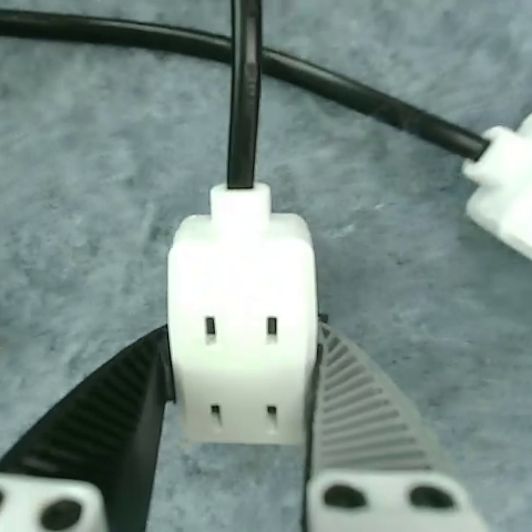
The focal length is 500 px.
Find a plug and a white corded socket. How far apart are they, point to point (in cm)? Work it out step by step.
Plug: at (517, 200), depth ~ 10.0 cm
White corded socket: at (242, 259), depth ~ 10.1 cm
Difference across the image ~ 5.6 cm
Depth difference = 10.1 - 10.0 = 0.1 cm
Total distance = sqrt(difference across the image**2 + depth difference**2) = sqrt(5.6**2 + 0.1**2) = 5.6 cm
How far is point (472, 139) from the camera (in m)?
0.10
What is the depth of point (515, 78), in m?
0.11
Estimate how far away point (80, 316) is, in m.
0.14
